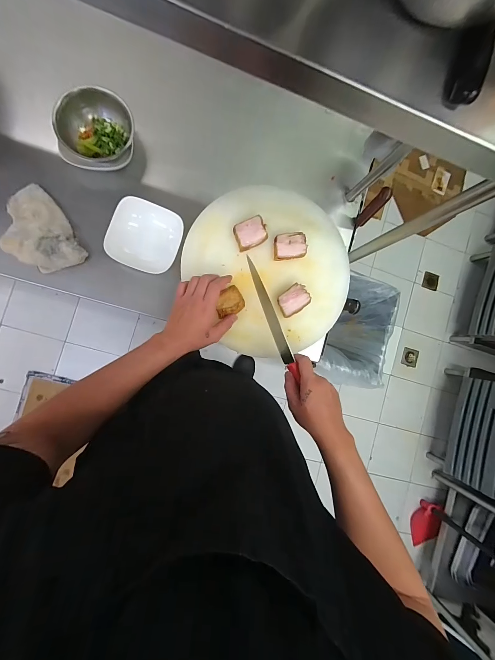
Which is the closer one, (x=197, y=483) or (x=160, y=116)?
(x=197, y=483)

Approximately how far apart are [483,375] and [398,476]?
74.4cm

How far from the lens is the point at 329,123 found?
67.9 cm

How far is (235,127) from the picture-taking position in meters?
0.715

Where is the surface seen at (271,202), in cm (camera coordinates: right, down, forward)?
(5.1, -26.8, 58.1)

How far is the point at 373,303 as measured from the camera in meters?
1.036

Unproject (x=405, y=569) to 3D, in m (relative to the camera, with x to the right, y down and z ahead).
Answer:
(0.219, 0.332, 0.381)

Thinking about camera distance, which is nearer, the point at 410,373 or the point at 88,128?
the point at 88,128

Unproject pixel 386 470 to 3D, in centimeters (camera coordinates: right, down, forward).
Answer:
(82.6, 83.4, 163.8)

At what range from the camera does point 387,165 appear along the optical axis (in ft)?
1.952

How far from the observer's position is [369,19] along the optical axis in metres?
0.257

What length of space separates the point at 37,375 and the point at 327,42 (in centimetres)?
164.6

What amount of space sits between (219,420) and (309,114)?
2.452ft

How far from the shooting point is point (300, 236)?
0.574 m

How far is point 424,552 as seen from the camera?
155.5 centimetres

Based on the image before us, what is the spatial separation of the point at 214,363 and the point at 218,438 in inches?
9.77

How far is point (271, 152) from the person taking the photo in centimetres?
72.9

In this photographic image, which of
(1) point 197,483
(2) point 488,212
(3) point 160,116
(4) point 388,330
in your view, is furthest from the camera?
(2) point 488,212

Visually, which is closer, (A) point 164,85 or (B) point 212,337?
(B) point 212,337

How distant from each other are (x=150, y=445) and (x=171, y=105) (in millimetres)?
767

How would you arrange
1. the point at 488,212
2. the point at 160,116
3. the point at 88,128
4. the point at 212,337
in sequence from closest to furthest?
the point at 212,337, the point at 88,128, the point at 160,116, the point at 488,212

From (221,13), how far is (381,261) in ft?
5.162

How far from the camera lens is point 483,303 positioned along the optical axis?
4.947ft
